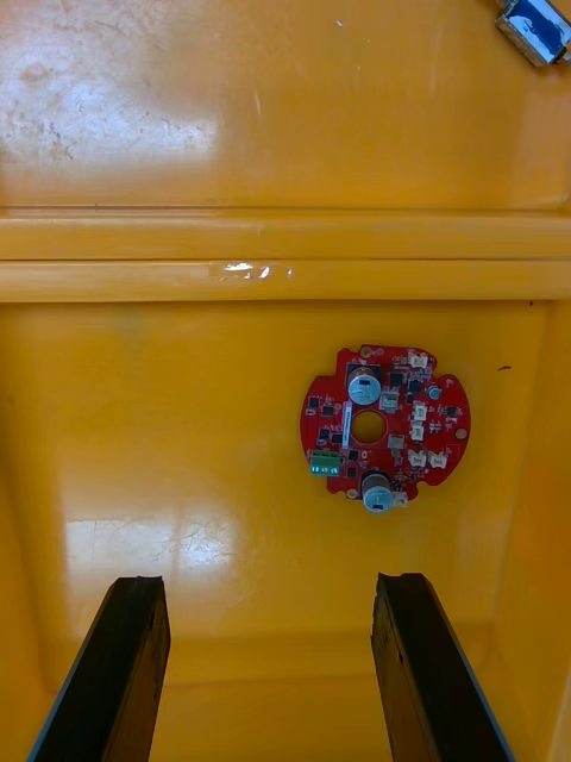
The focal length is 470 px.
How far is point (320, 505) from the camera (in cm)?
28.1
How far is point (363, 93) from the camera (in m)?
0.217
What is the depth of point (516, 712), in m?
0.284
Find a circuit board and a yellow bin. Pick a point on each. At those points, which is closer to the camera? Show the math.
Circuit board: pixel (427, 426), depth ≈ 25.4 cm
Yellow bin: pixel (177, 236), depth ≈ 16.9 cm
Comparison: 16.9 < 25.4
Answer: yellow bin
